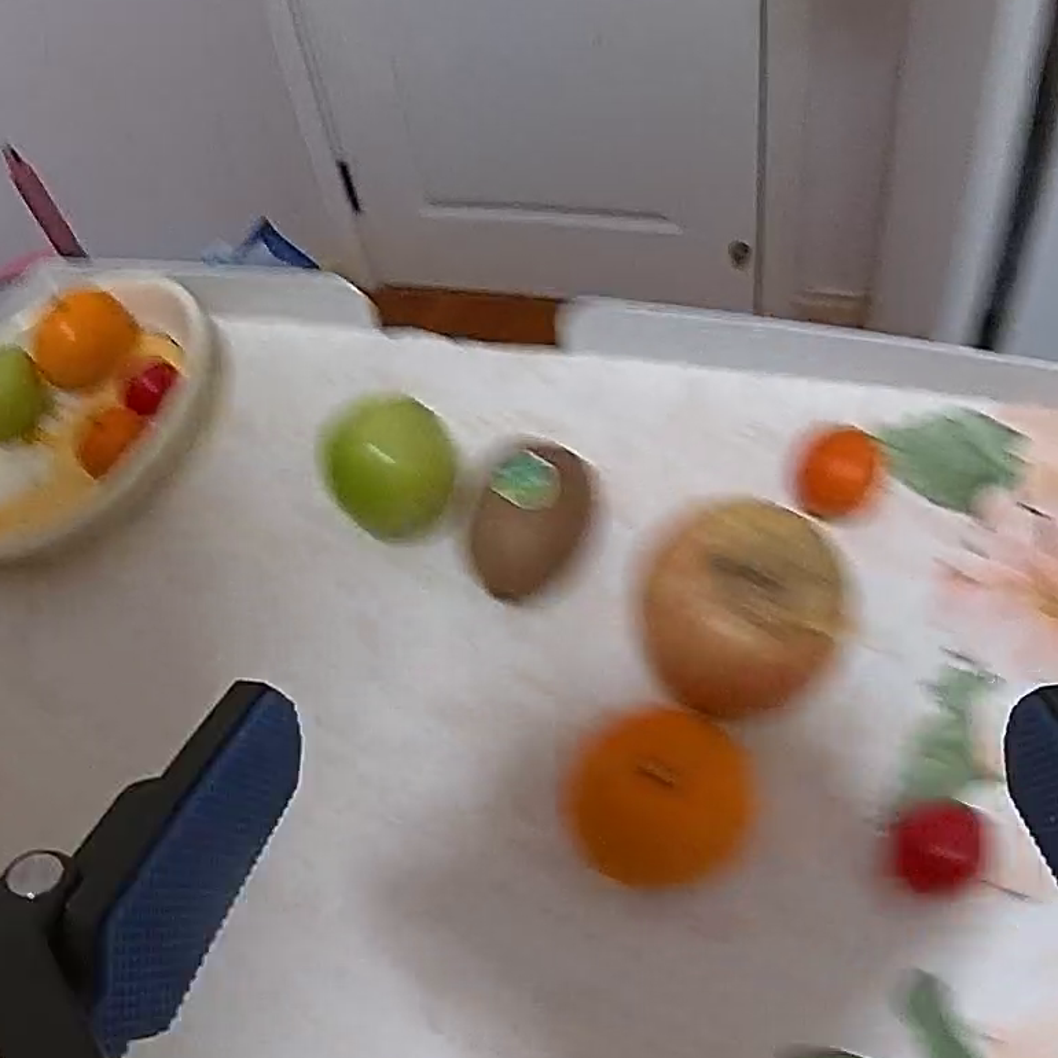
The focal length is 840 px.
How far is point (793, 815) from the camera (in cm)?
25.5
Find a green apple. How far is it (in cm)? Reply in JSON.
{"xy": [386, 451], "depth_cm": 31.0}
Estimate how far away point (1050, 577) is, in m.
0.303
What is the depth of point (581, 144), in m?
1.288
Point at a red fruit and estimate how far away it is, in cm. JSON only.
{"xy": [936, 841], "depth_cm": 22.3}
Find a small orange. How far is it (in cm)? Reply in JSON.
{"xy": [661, 798], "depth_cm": 22.2}
